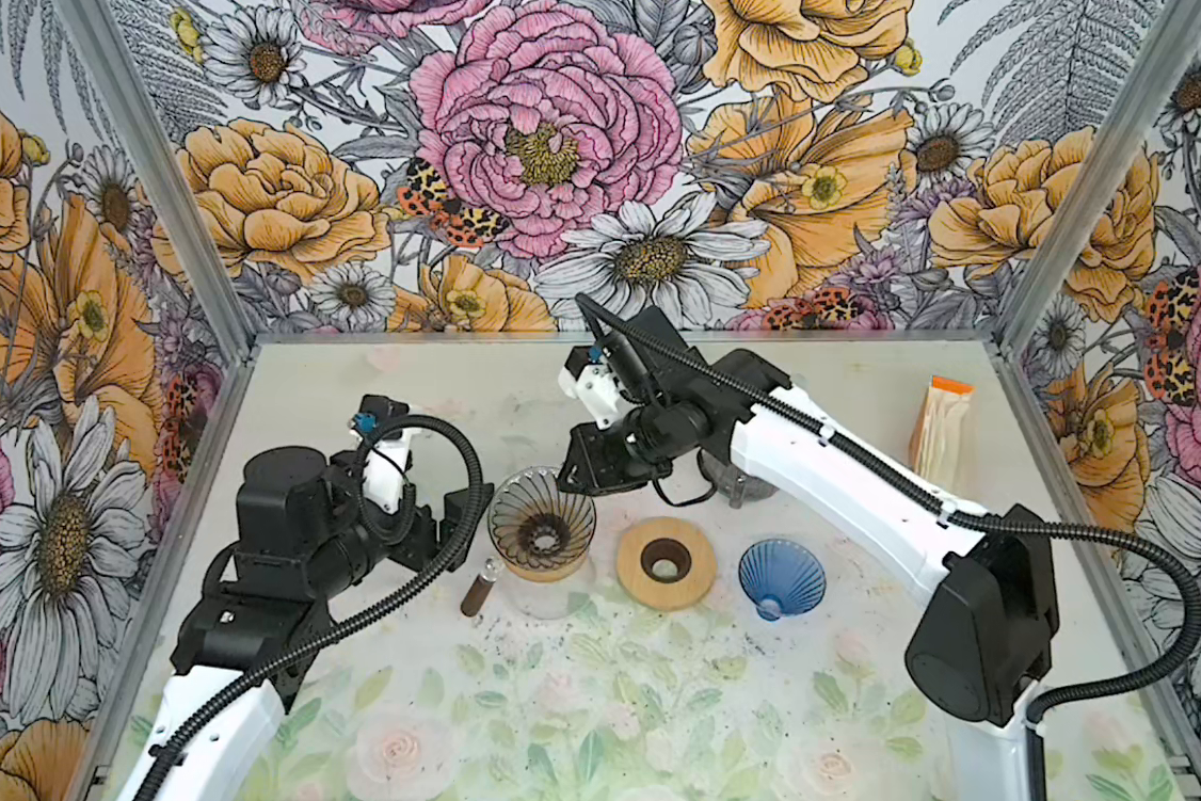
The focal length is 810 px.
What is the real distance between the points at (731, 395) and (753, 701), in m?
0.436
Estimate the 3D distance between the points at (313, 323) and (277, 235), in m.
0.166
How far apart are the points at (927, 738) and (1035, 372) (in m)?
0.636
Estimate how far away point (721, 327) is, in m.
1.285
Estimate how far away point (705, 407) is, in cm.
61.5
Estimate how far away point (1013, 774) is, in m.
0.586
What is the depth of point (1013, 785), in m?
0.594
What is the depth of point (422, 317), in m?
1.255
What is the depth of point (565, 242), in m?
1.150
